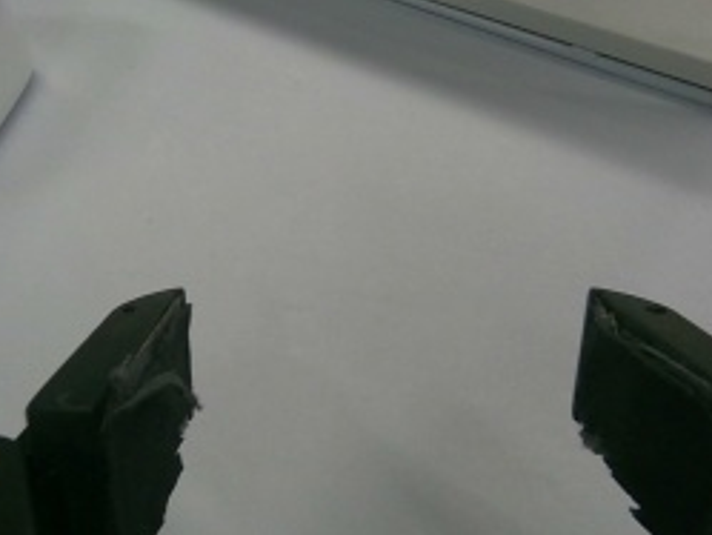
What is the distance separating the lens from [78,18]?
0.289 metres

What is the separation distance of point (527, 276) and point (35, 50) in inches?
9.29

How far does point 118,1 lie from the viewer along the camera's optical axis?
295 millimetres

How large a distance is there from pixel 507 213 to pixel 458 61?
80 millimetres

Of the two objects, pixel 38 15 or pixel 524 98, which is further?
pixel 38 15

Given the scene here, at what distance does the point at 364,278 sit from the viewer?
0.188 metres

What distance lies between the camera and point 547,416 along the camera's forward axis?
15.9 centimetres

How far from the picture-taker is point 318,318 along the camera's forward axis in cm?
18.1

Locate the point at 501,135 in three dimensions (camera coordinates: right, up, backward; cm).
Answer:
(5.1, 4.6, -22.1)

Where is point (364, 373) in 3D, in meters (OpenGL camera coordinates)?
(0.002, -0.029, -0.169)

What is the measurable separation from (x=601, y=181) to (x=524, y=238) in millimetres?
35

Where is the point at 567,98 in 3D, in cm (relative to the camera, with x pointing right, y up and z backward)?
(7.6, 6.1, -23.0)

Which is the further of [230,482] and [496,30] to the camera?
[496,30]

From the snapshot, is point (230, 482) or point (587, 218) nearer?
point (230, 482)

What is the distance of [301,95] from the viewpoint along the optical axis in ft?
0.797

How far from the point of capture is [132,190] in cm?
21.8

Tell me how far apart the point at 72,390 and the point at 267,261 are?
0.413 feet

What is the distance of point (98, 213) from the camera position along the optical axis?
213mm

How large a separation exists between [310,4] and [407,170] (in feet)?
0.372

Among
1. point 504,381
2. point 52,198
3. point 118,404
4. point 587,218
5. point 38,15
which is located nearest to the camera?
point 118,404

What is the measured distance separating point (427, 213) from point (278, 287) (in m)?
0.054

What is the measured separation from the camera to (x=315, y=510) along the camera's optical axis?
0.148 meters

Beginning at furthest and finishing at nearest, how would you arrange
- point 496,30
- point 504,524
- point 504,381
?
point 496,30 > point 504,381 > point 504,524
